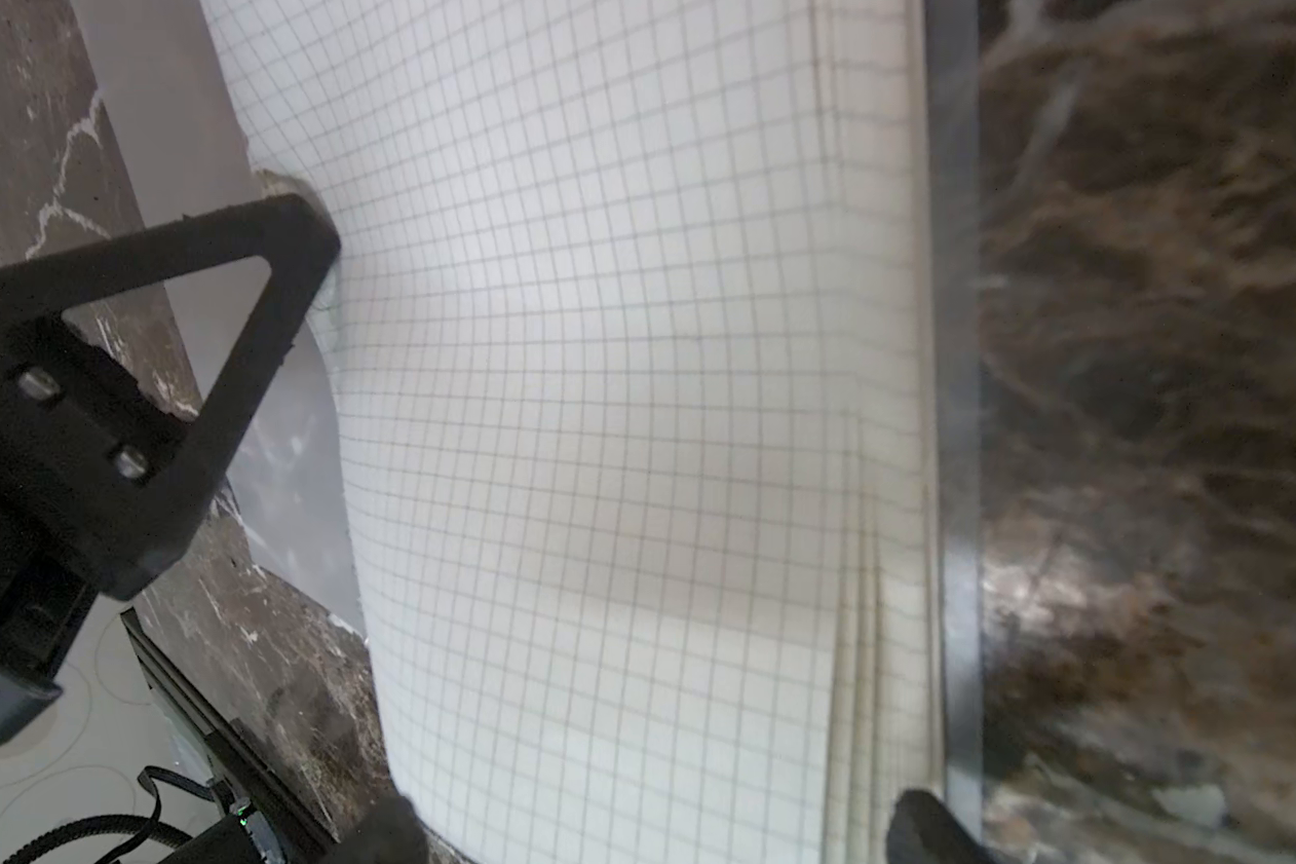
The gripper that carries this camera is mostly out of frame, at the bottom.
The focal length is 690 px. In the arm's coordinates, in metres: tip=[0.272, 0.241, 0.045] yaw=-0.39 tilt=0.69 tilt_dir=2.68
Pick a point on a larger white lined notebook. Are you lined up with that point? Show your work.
Larger white lined notebook: pixel (567, 46)
Spot straight below the gripper: (721, 761)
Offset right in the image: about -0.045 m
Offset up in the image: about 0.093 m
Image right, in the arm's axes = (cos(yaw), sin(yaw)) = (cos(-0.39), sin(-0.39)) = (0.925, -0.380)
Image up, in the arm's axes = (-sin(yaw), cos(yaw)) = (0.380, 0.925)
Move = offset right * image right + offset up * image up = -0.045 * (0.925, -0.380) + 0.093 * (0.380, 0.925) = (-0.006, 0.103) m
Goal = tip + move = (0.272, 0.241) + (-0.006, 0.103) = (0.266, 0.344) m
Distance to move = sqrt((-0.006)^2 + 0.103^2) = 0.103 m
Lined up (within 0.02 m)? 0.103 >= 0.02, so no
